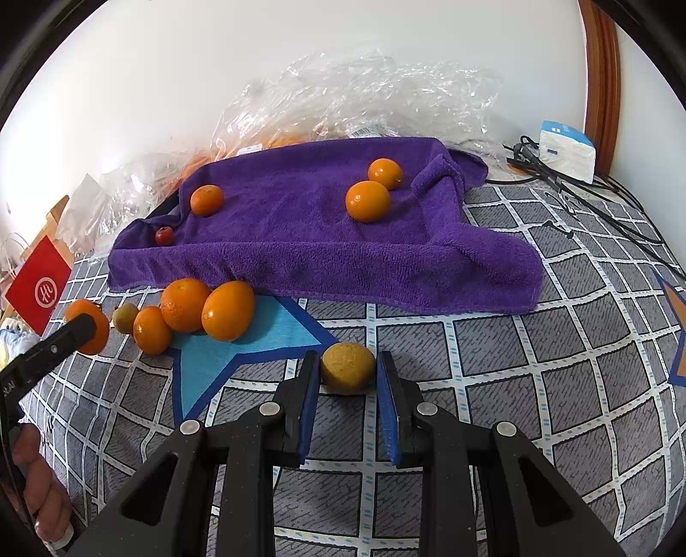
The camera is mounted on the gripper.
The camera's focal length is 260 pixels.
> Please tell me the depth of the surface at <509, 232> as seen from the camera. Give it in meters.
0.179 meters
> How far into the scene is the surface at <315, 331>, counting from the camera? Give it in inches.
5.8 inches
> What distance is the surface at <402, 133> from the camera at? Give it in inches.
11.3 inches
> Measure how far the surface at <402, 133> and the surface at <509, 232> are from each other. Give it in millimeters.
197 millimeters
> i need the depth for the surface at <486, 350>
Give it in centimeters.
12.1 centimeters
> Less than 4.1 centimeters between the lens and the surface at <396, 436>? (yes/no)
no
